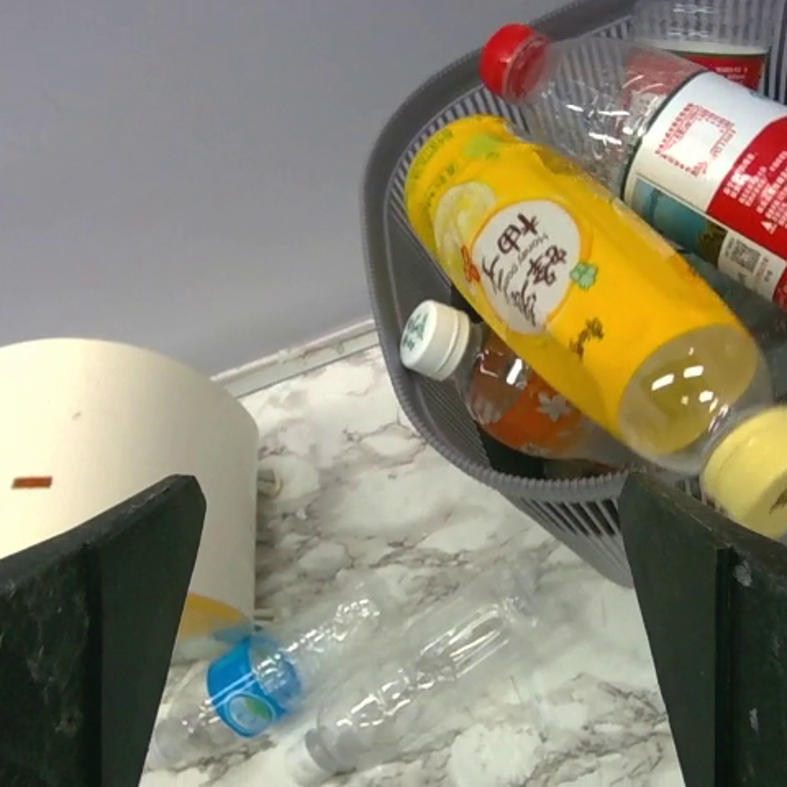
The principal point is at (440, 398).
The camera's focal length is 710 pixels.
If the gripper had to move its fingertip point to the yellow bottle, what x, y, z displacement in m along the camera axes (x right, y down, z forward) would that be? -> [0.049, -0.054, 0.068]
